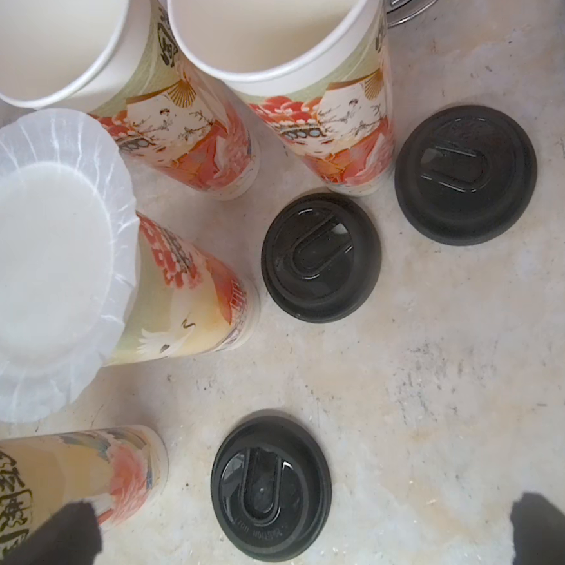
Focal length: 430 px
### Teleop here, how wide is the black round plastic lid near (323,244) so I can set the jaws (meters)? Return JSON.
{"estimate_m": 0.086}

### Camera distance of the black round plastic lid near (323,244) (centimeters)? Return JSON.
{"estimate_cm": 30.8}

